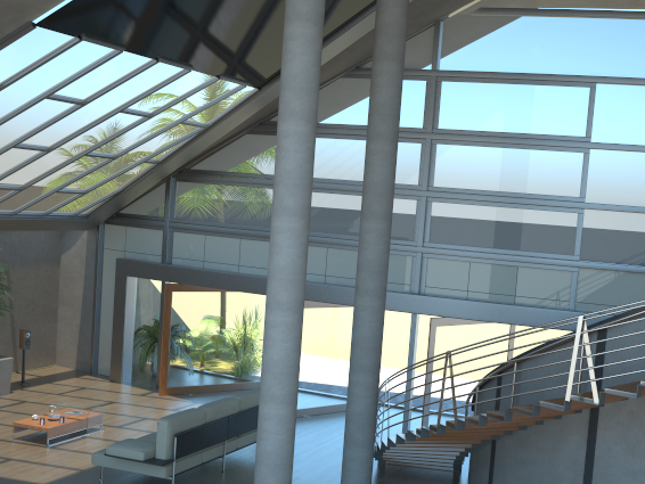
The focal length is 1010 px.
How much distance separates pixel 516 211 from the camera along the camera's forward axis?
15333mm

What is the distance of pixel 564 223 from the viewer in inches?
594

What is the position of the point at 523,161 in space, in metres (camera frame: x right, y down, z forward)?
(3.06, -1.23, 15.28)

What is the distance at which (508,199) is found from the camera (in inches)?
603

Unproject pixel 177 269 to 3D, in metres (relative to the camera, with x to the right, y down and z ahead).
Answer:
(-2.52, 0.49, 17.86)

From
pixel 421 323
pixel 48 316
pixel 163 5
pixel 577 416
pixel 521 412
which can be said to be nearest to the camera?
pixel 521 412

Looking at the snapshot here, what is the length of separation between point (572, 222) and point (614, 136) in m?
1.41

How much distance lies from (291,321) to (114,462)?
379cm

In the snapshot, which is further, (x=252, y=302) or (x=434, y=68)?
(x=252, y=302)

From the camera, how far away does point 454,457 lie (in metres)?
13.0

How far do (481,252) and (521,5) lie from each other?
4226mm

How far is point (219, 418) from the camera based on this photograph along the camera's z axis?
42.8 ft

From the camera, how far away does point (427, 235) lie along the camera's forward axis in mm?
15866

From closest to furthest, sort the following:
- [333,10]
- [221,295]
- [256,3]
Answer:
[256,3] → [333,10] → [221,295]

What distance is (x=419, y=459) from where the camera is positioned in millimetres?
13365

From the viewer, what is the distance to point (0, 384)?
668 inches

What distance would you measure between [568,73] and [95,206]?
8.57 m

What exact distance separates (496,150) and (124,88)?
18.3ft

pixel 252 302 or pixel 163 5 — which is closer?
pixel 163 5

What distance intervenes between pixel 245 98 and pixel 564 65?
4.84m

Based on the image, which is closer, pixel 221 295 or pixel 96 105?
pixel 96 105

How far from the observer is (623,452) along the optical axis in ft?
33.2

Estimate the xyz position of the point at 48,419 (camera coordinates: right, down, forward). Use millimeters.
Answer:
(-3862, 2520, 14478)
